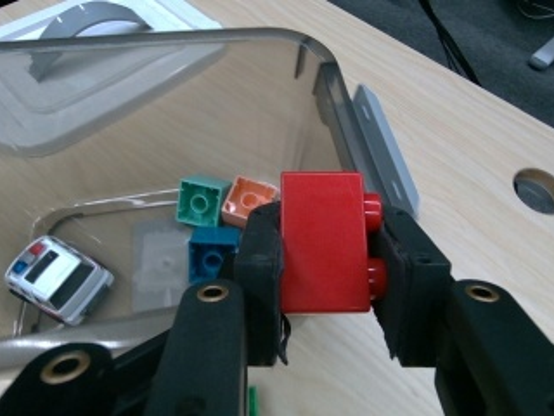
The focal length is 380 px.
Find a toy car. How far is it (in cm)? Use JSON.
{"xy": [56, 278], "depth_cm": 22.1}
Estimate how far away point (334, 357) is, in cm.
25.1
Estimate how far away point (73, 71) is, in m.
0.209
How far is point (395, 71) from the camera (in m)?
0.403
